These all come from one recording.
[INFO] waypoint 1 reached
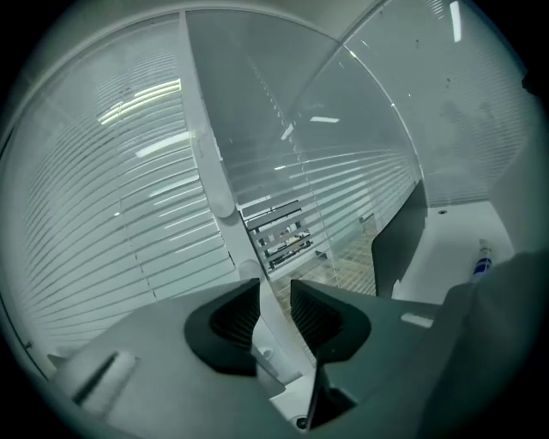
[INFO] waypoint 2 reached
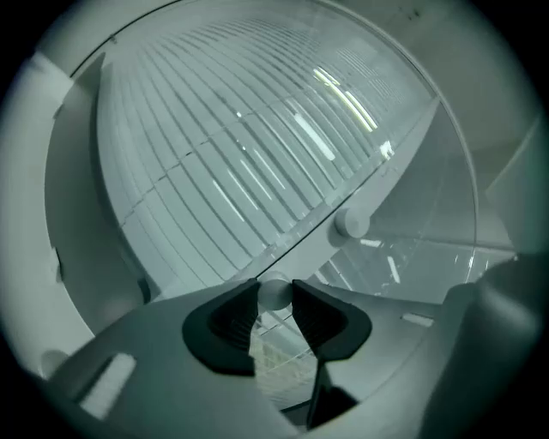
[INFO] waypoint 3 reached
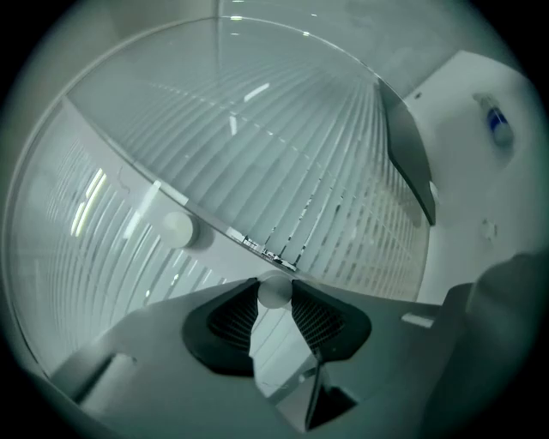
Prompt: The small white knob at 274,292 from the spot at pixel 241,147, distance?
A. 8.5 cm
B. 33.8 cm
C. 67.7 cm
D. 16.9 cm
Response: D.

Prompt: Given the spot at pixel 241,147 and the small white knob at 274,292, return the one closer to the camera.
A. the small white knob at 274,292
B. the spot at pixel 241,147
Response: A.

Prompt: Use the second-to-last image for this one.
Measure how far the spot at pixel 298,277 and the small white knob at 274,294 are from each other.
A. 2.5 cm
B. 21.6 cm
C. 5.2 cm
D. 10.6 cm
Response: A.

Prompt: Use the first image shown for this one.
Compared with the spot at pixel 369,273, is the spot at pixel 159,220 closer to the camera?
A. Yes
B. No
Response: A.

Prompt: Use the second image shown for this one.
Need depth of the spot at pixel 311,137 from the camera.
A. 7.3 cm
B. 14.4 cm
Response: B.

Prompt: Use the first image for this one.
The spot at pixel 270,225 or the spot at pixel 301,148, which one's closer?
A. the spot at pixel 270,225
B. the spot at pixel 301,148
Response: A.

